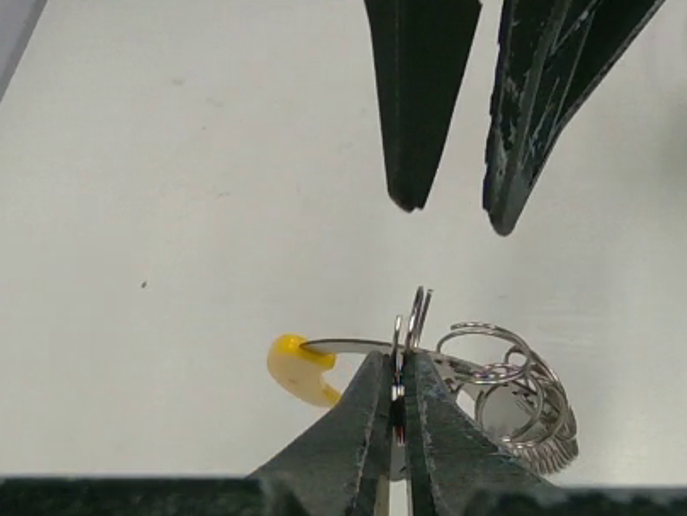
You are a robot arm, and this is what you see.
* **point (45, 103) z distance from camera:** 70.7 centimetres
* **range offset point (39, 121) behind point (510, 154):** 56.2 centimetres
* **point (437, 263) camera range:** 50.0 centimetres
* **point (514, 303) distance to camera:** 46.8 centimetres
* **dist point (543, 302) to point (45, 103):** 53.9 centimetres
* **distance camera to point (640, 155):** 49.1 centimetres
* **sensor-to-point (543, 302) distance:** 46.2 centimetres
